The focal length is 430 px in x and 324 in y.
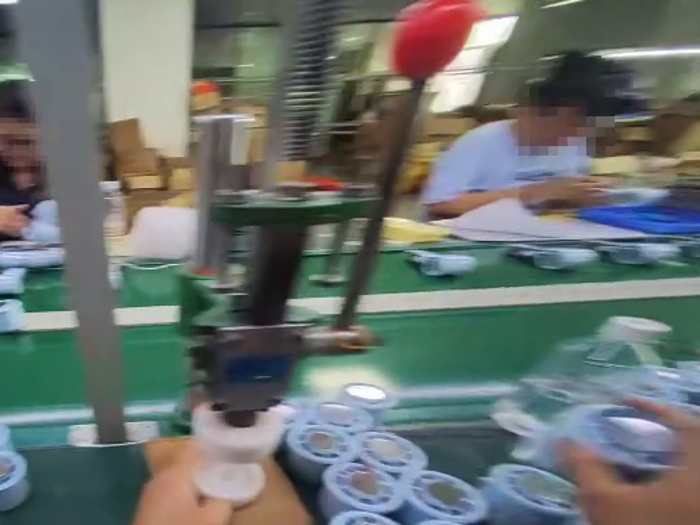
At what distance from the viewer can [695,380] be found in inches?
29.25

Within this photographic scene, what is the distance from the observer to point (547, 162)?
6.253 ft

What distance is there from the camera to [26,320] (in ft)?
1.94

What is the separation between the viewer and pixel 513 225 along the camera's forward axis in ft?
5.25

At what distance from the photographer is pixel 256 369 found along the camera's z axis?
0.26m

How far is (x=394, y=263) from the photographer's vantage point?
48.32 inches

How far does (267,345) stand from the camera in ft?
0.82

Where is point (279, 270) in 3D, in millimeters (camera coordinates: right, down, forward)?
(-30, 3, 236)

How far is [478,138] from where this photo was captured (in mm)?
1856

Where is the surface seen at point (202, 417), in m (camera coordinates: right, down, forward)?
(-0.090, 0.147, 0.295)

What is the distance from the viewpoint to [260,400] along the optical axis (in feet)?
0.92
